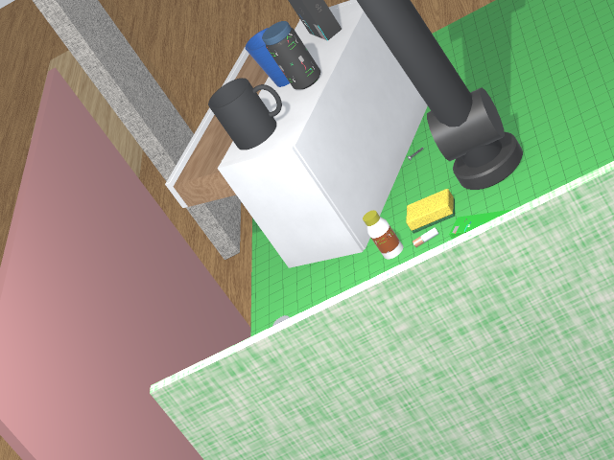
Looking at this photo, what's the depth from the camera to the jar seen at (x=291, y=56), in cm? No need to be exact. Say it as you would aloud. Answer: three hundred twelve centimetres
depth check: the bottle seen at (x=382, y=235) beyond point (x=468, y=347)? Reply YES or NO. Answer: YES
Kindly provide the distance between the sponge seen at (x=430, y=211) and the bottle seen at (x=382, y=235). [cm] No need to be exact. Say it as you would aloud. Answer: ten centimetres
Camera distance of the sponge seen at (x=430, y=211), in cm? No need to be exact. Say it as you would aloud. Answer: three hundred six centimetres
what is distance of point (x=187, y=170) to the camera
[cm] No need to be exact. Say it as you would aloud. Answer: three hundred twenty-five centimetres
